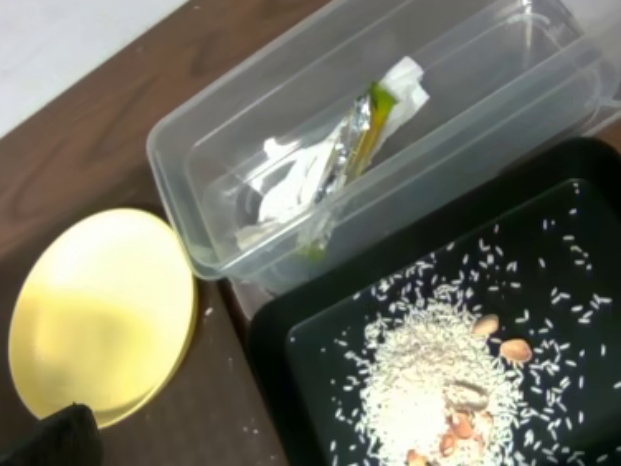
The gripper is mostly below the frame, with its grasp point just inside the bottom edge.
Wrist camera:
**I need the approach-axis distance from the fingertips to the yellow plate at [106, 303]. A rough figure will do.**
33 centimeters

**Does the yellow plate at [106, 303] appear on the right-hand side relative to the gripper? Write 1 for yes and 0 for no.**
0

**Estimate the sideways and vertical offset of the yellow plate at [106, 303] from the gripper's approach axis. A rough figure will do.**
22 centimeters to the left, 15 centimeters down

